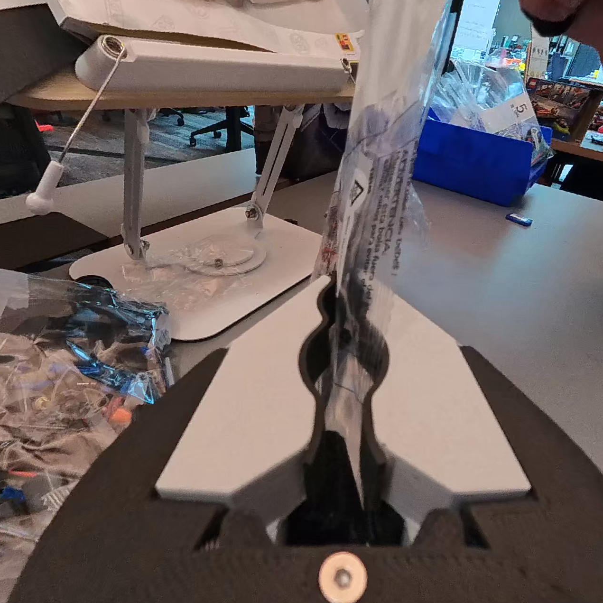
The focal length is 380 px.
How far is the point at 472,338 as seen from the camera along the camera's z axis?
1.034 ft

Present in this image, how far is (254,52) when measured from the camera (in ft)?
0.883

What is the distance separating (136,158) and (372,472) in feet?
0.947

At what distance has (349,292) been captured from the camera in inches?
4.21

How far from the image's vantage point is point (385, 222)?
0.296 feet

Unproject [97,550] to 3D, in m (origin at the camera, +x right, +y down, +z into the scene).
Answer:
(-0.029, 0.036, 0.059)

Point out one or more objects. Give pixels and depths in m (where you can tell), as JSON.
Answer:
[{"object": "clear plastic bag", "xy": [403, 65]}, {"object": "blue bin", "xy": [472, 159], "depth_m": 0.594}, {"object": "white stand", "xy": [206, 75], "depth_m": 0.252}]

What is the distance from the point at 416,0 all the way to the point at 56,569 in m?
0.121

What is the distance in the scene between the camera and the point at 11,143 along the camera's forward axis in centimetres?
109.0

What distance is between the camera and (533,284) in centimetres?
39.7

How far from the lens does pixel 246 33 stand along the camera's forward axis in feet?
0.894

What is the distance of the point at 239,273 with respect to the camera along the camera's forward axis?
0.370 m

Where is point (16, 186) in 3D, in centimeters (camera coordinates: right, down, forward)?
(-73.3, -29.8, 112.4)

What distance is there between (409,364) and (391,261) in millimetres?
25
